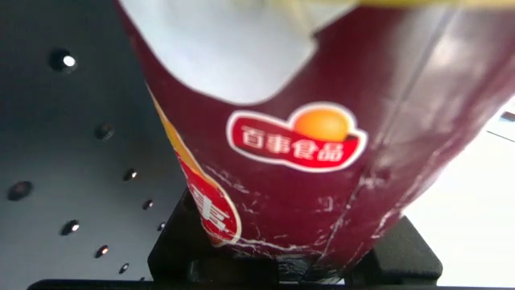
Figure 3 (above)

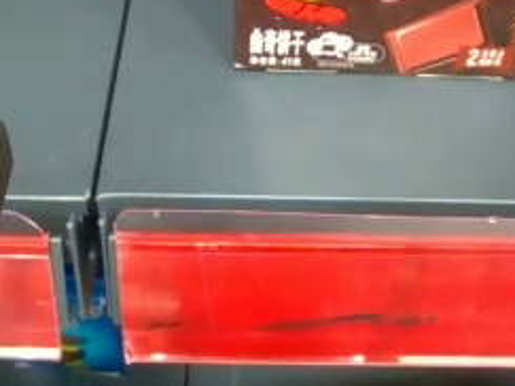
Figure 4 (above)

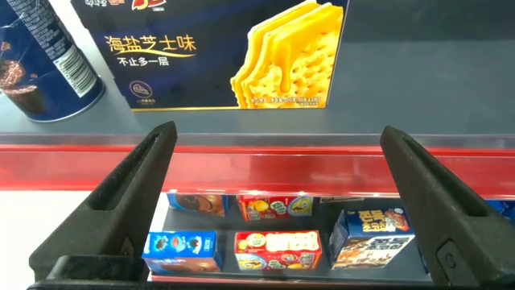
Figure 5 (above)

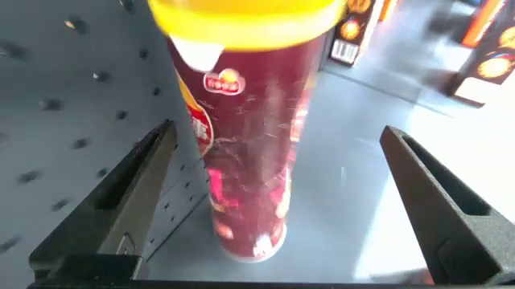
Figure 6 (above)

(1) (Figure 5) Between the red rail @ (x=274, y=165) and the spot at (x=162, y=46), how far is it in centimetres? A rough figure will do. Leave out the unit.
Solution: 12
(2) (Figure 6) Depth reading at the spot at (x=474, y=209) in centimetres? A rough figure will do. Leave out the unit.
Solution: 8
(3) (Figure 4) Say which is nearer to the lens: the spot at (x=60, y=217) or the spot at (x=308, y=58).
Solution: spot at (x=60, y=217)
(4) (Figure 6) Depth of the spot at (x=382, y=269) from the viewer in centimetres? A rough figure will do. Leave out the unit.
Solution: 24
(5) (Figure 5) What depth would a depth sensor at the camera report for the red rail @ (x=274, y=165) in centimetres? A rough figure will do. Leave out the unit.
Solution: 20
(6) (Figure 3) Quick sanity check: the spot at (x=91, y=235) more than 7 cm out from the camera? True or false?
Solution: true
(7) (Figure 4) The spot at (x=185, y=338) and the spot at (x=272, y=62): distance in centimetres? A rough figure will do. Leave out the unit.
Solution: 10
